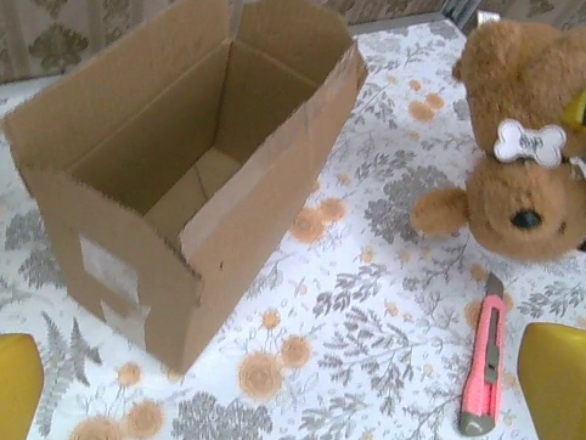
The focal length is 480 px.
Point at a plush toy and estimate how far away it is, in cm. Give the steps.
Position in the image: (528, 197)
Opposite edges: (513, 259), (577, 29)
Apparent size = √((577 − 513)² + (259 − 29)²) = 239 px
Physical size ≈ 20.6 cm
Depth = focal length × physical size / apparent size = 480 × 20.6 / 239 = 41.4 cm
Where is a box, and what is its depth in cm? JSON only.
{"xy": [178, 167], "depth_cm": 50.2}
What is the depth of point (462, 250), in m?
0.57
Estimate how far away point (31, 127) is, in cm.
27.6
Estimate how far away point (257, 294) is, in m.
0.48
